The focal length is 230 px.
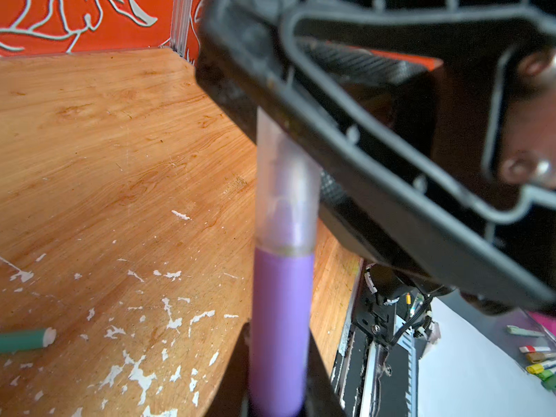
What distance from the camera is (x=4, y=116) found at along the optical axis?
1.054 feet

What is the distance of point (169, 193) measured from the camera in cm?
36.8

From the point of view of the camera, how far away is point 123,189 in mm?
338

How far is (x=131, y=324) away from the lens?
252mm

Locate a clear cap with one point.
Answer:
(285, 191)

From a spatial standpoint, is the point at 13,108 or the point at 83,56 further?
the point at 83,56

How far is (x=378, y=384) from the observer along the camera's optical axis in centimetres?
33.9

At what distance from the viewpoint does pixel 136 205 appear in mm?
331

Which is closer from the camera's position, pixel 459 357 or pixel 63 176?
pixel 63 176

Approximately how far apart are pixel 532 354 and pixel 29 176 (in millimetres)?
941

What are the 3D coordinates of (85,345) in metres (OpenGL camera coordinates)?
(-0.189, -0.126, -0.227)

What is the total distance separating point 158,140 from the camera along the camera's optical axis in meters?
0.42

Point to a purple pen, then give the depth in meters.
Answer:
[280,325], 0.058 meters

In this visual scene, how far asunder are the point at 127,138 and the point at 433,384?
0.62 meters

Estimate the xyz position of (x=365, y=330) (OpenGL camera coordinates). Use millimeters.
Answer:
(136, -178, -377)

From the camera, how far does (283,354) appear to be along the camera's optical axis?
2.32 inches

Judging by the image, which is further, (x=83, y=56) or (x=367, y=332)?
(x=83, y=56)

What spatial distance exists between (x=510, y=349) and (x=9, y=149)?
927mm

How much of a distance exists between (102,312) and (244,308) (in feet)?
0.52
